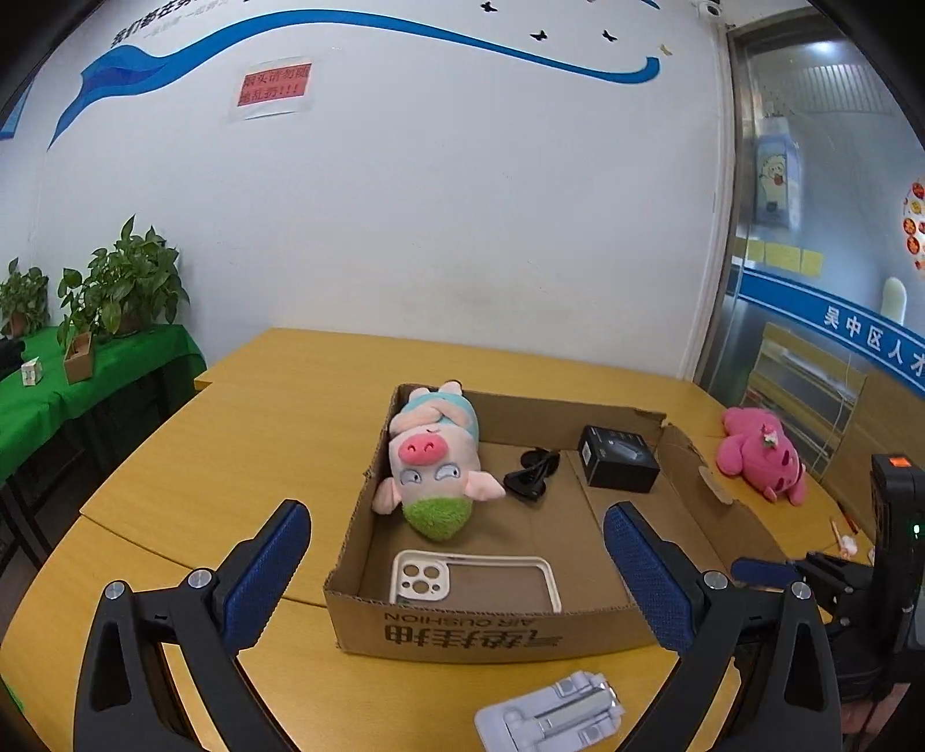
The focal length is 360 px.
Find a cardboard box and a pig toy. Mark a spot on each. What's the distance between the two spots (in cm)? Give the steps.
Cardboard box: at (599, 620), depth ~ 20.8 cm
Pig toy: at (438, 476), depth ~ 33.0 cm
Offset across the image ~ 14.9 cm
Depth offset = 33.0 - 20.8 = 12.2 cm
Distance = sqrt(offset across the image**2 + depth offset**2) = sqrt(14.9**2 + 12.2**2) = 19.3 cm
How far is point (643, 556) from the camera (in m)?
0.078
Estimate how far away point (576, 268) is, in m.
0.903
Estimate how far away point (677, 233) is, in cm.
86.0
